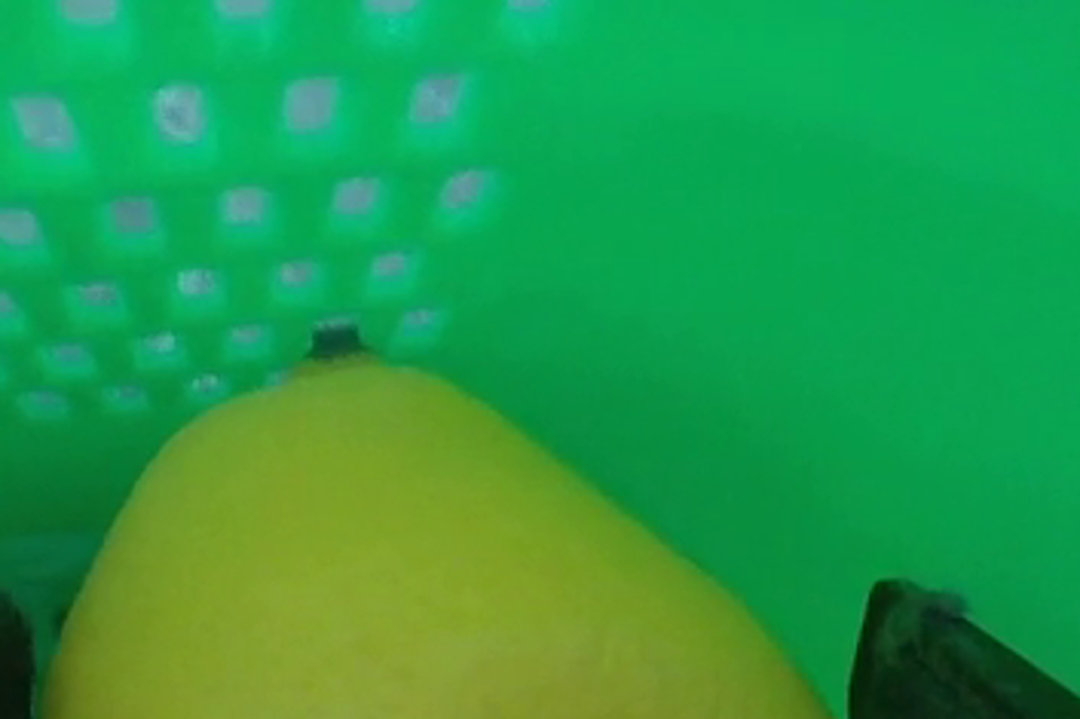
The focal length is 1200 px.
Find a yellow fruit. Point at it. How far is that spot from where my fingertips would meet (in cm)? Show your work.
Where the fingertips would meet: at (441, 653), depth ≈ 9.5 cm
Yellow fruit: at (387, 696), depth ≈ 7.5 cm
Forward = object depth − fingertip depth = 7.5 − 9.5 = -2.0 cm
Right of the fingertips ≈ -0.4 cm
Down from the fingertips ≈ -0.5 cm
Straight-line distance = √(forward² + right² + down²) = √((-2.0)² + (-0.4)² + (-0.5)²) = 2.1 cm
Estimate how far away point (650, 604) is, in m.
0.084
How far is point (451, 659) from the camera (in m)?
0.076
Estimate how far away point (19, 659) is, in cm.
9.3
